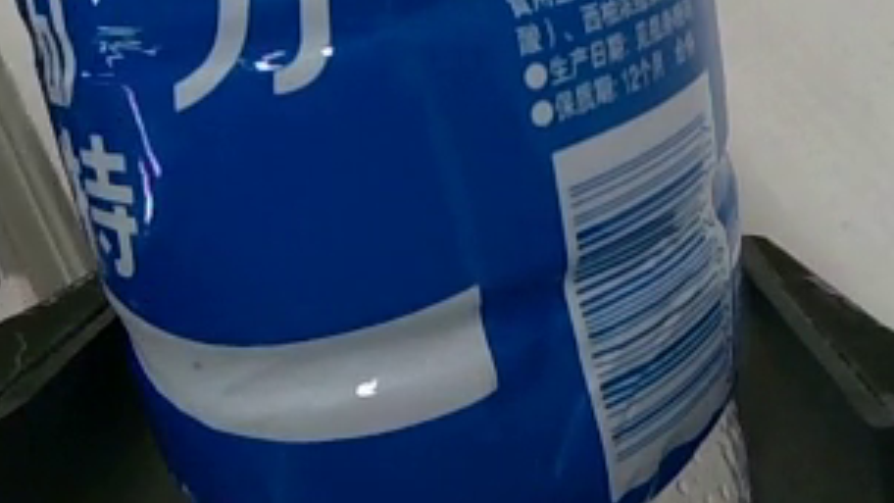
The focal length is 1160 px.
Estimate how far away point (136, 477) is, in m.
0.116
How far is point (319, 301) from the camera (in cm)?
10.2
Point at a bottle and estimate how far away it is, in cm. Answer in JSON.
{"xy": [389, 148], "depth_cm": 9.9}
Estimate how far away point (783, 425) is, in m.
0.114
